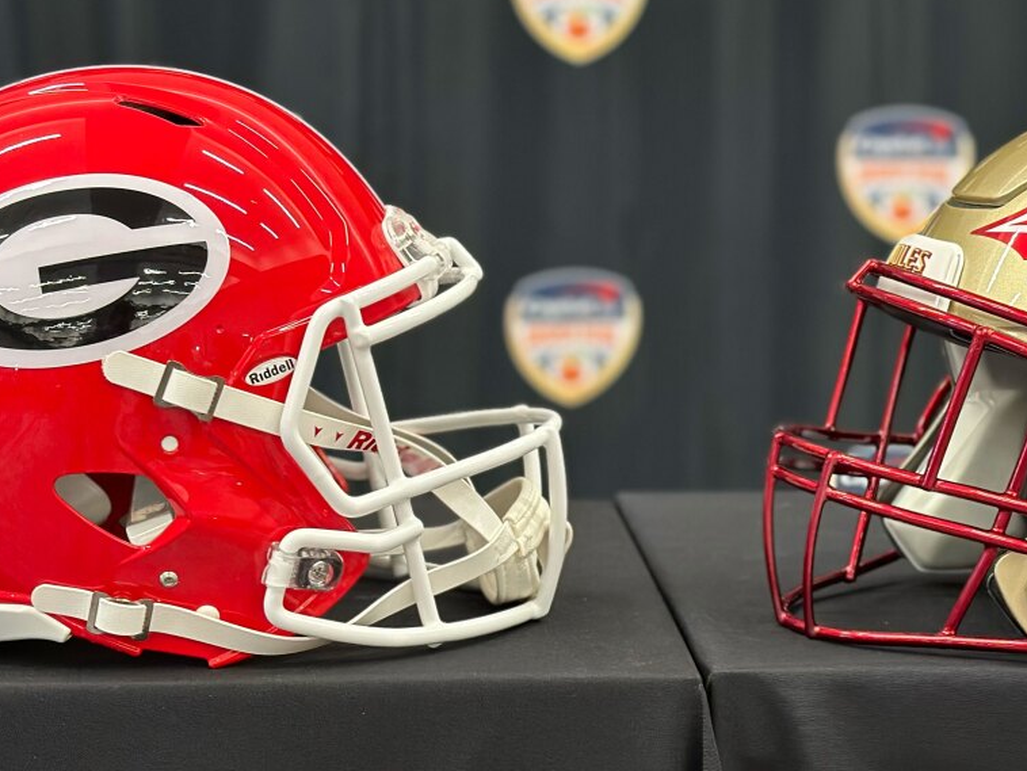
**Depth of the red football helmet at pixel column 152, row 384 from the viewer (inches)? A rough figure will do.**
about 37in

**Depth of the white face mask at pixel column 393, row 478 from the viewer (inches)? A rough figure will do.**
about 38in

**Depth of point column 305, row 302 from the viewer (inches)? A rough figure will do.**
about 38in

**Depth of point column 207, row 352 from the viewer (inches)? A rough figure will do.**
about 37in

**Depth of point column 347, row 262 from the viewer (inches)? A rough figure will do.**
about 38in

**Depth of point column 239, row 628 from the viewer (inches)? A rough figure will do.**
about 37in

